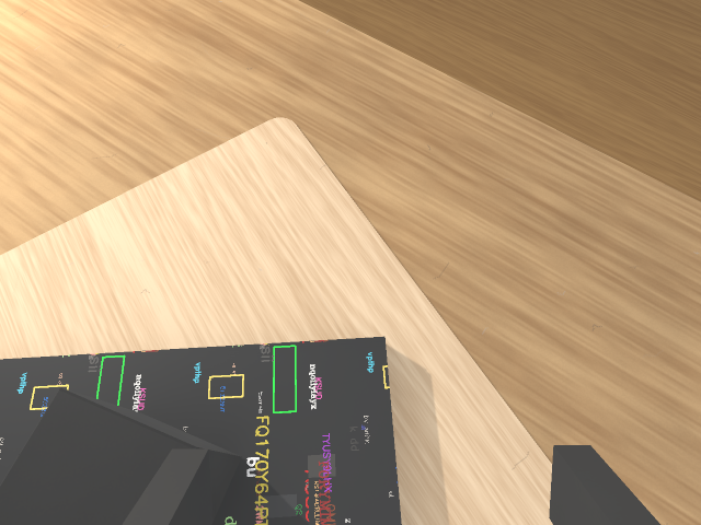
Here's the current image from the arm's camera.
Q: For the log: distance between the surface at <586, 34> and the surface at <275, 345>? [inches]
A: 54.2
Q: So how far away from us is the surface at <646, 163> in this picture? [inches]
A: 43.9
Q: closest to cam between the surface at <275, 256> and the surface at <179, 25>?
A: surface at <275, 256>
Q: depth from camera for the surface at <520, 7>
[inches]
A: 51.9
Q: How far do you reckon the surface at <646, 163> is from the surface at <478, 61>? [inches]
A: 18.2
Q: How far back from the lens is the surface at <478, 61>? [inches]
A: 48.9
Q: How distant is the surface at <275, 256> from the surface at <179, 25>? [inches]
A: 7.3
